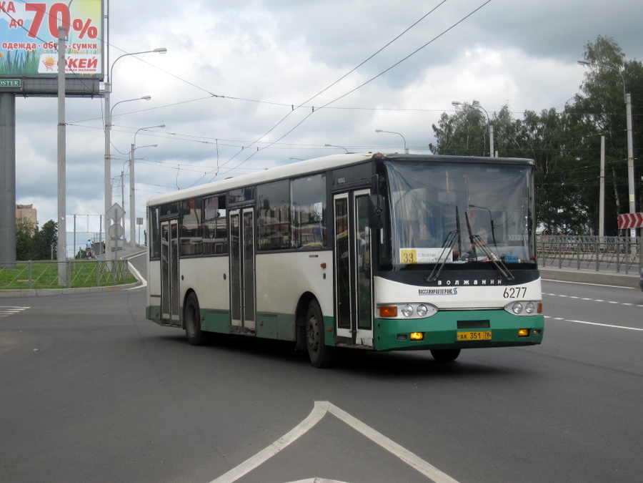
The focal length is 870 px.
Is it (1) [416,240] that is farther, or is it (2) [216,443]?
(1) [416,240]

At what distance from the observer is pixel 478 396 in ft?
30.4

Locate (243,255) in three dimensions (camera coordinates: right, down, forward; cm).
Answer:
(-130, 24, 1448)

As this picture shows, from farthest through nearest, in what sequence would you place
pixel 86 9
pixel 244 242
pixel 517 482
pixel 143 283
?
pixel 86 9 > pixel 143 283 > pixel 244 242 > pixel 517 482

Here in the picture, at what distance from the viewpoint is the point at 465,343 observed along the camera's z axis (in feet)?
34.8

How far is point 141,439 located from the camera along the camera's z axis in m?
7.60

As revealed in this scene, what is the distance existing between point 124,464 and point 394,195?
5.15 metres

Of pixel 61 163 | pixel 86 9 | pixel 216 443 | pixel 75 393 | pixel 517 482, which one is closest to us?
pixel 517 482

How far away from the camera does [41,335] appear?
1883 cm

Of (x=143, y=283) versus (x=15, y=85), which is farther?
(x=15, y=85)

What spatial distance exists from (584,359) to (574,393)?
9.77 feet

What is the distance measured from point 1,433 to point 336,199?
17.2 feet

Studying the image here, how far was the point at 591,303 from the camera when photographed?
23453 millimetres

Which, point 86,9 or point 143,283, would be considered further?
point 86,9

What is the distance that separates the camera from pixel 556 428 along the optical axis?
7527 millimetres

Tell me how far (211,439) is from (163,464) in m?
0.84

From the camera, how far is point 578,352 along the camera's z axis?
13.0 m

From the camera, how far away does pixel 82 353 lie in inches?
593

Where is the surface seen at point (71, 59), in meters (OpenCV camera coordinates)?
(-17.01, -12.36, 59.28)

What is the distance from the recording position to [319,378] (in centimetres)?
1103

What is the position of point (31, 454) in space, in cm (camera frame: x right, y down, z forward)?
(-239, 175, 717)

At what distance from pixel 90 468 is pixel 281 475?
1.58m

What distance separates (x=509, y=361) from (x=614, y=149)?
2636 inches
